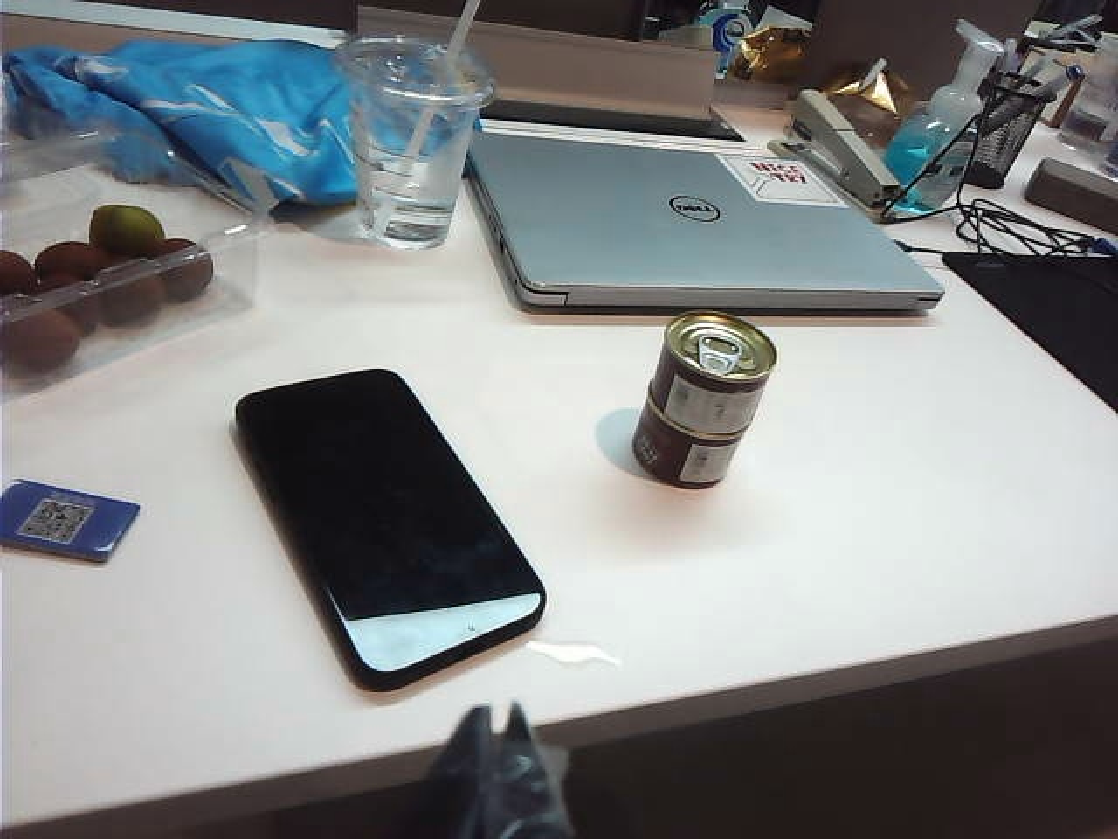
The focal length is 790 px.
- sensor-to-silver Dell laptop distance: 56 cm
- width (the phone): 8 cm
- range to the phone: 32 cm
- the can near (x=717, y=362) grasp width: 5 cm
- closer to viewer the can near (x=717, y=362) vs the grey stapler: the can
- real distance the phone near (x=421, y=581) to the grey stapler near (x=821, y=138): 63 cm
